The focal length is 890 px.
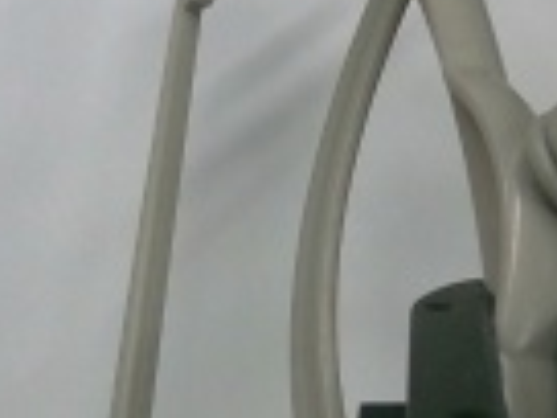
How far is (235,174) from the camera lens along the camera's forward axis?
284 millimetres

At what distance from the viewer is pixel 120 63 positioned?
1.005ft

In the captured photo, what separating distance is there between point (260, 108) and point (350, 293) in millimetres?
74

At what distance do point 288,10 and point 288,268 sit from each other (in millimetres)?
110

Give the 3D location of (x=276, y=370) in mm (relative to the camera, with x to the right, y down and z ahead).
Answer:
(0, 44, 244)

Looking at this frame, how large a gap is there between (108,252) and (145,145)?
4.0cm

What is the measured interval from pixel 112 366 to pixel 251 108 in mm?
101

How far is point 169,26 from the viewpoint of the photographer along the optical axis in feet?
1.040

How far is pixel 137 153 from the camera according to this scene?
0.285 meters

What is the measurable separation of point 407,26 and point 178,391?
6.52 inches

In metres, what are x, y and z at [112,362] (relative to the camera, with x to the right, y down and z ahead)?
(-0.042, 0.041, 0.242)

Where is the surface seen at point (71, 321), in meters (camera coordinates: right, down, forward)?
(-0.053, 0.030, 0.249)

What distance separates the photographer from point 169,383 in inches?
9.43

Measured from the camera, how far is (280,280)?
0.261 m

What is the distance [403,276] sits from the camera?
0.872 feet

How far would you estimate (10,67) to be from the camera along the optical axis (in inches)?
11.84

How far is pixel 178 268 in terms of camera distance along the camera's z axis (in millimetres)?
261

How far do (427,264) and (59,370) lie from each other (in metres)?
0.108
